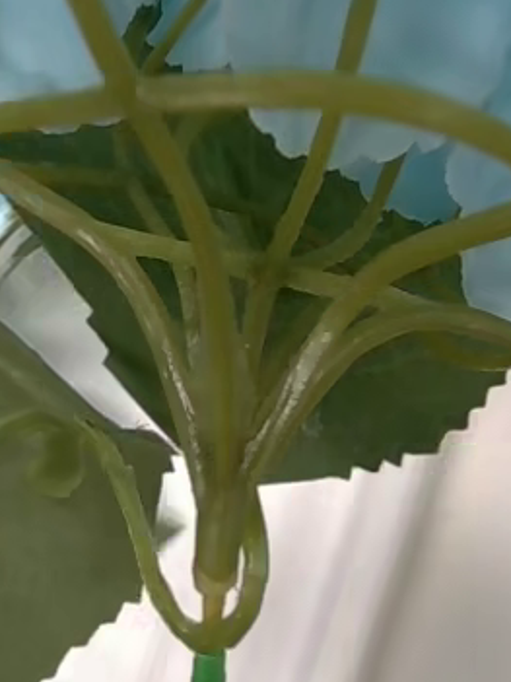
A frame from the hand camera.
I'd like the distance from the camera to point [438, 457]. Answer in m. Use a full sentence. The estimated depth of point [438, 457] from the camera is 0.297 m.
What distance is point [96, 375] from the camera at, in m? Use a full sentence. From where the picture was taken, point [96, 375] is about 0.309 m away.
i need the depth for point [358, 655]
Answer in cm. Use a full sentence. The camera sees point [358, 655] at a depth of 28.4 cm.
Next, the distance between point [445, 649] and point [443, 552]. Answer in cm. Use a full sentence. Between point [445, 649] and point [443, 552], the distance is 3.7 cm.
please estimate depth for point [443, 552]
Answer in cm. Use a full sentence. Point [443, 552] appears at a camera distance of 28.8 cm.
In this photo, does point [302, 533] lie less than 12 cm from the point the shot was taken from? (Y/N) N
